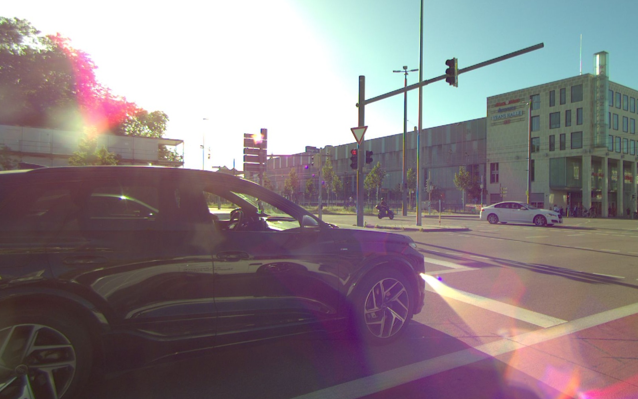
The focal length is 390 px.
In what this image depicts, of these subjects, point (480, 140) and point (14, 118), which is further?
point (480, 140)

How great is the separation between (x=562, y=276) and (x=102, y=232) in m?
7.56

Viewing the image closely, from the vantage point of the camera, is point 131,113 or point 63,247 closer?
point 63,247

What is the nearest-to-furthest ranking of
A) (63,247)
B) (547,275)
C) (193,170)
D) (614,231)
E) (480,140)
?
(63,247)
(193,170)
(547,275)
(614,231)
(480,140)

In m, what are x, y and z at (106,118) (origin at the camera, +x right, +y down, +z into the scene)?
(-30.36, -11.19, 58.24)

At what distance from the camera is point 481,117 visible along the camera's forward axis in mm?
73187

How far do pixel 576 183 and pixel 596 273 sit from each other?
66.7 m

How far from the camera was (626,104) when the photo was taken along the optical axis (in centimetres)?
6443

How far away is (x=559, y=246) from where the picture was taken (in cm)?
1138

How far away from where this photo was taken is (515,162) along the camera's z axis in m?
67.0

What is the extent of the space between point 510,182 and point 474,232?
5978cm

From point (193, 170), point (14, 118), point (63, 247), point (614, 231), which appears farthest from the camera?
point (14, 118)

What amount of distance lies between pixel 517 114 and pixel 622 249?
6360 centimetres

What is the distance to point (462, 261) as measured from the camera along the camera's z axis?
870 centimetres

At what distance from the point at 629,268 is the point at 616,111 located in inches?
2794

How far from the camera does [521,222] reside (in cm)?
2308

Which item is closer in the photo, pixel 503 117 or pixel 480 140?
pixel 503 117

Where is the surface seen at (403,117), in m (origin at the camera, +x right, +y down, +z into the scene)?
(8.73, -8.18, 40.20)

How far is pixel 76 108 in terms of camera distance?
55613mm

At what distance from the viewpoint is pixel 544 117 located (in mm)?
63006

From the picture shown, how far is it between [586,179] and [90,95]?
7260 centimetres

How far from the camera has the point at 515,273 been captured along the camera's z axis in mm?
7483

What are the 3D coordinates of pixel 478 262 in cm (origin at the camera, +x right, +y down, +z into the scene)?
(349, 133, 846)
